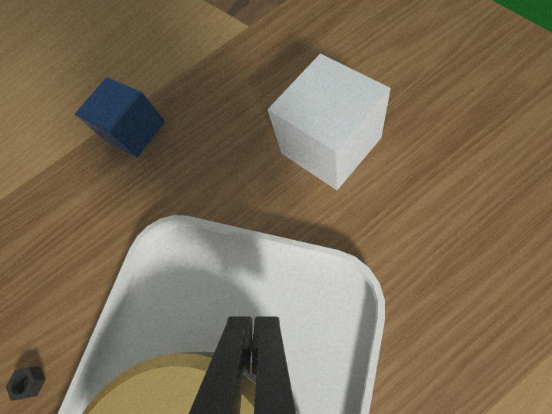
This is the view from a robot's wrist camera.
Question: please estimate depth for the cube seen at [121, 116]
Answer in mm. Answer in JSON.
Answer: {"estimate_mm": 178}

Question: please estimate depth for the block seen at [330, 119]
Answer in mm. Answer in JSON.
Answer: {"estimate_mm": 142}

Question: please estimate depth for the spot at pixel [114, 197]
Answer in mm. Answer in JSON.
Answer: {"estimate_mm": 193}

Question: please estimate depth for the nut seen at [18, 382]
Answer in mm. Answer in JSON.
Answer: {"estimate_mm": 159}

Question: please estimate depth for the spot at pixel [11, 377]
Answer in mm. Answer in JSON.
Answer: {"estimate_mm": 157}

Question: please estimate depth for the spot at pixel [305, 354]
Answer in mm. Answer in JSON.
Answer: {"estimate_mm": 141}

Question: I want to know how far the spot at pixel [27, 50] is from the camera. Answer in mm. Answer in JSON.
Answer: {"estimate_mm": 259}

